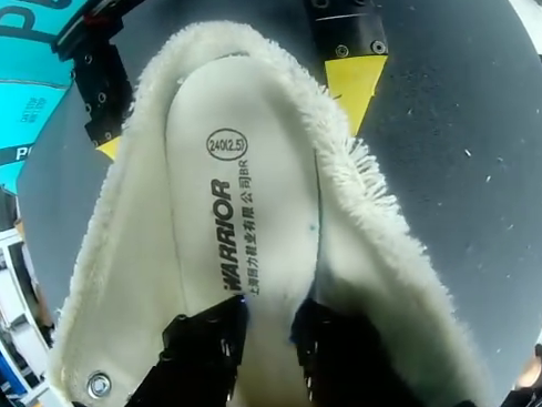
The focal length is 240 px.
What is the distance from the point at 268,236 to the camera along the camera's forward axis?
8.9cm

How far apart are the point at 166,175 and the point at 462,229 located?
0.455 ft

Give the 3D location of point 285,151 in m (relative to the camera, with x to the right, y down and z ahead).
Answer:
(0.005, -0.018, 0.080)

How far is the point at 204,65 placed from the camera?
7.7 centimetres

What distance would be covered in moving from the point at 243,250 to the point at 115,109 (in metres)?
0.081

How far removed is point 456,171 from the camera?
0.083 m

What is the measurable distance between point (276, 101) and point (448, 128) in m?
0.080

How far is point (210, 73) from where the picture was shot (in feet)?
0.255

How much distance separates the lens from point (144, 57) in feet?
0.380

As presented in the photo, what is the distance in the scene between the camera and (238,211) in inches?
3.50

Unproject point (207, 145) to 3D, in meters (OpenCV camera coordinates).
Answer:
(-0.024, -0.022, 0.085)

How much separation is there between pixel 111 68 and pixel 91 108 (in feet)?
0.066

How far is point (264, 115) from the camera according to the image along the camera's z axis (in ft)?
0.256

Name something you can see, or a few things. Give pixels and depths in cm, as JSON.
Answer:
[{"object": "insole", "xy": [241, 185], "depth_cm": 8.6}]

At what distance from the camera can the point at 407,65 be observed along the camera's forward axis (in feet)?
0.269

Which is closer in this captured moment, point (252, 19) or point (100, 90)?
point (100, 90)
